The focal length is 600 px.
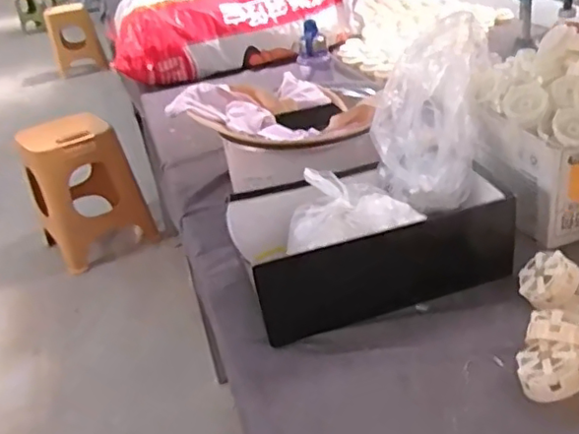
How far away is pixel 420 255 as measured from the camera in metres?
0.716

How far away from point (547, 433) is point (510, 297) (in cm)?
19.6

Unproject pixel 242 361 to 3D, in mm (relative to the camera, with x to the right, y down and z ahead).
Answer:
(-52, 169, 703)

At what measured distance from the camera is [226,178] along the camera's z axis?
107.9 cm

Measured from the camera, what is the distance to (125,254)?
2.497 metres

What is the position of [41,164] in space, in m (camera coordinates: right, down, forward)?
(-0.893, -0.187, 2.333)

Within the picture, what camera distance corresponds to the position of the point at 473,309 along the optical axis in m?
0.699

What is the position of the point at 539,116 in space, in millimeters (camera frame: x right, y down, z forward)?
(316, -127, 730)

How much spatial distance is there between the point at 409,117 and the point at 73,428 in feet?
4.427

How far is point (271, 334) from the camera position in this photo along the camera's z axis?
2.245 feet

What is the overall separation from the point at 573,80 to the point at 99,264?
2.110 metres

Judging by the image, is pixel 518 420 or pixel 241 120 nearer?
pixel 518 420

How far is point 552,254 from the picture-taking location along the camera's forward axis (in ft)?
2.214

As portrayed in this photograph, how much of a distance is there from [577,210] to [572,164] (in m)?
0.080

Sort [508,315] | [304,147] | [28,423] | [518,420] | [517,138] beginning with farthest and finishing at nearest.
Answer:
[28,423], [304,147], [517,138], [508,315], [518,420]

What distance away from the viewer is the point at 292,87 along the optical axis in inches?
44.33

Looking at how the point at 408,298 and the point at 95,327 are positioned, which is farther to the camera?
the point at 95,327

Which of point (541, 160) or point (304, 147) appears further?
point (304, 147)

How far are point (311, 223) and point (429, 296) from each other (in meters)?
0.175

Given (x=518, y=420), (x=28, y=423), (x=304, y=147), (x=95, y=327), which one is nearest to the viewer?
(x=518, y=420)

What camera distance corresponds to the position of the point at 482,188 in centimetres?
79.4

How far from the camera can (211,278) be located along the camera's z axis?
86.1 centimetres

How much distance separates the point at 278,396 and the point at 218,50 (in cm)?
128.7
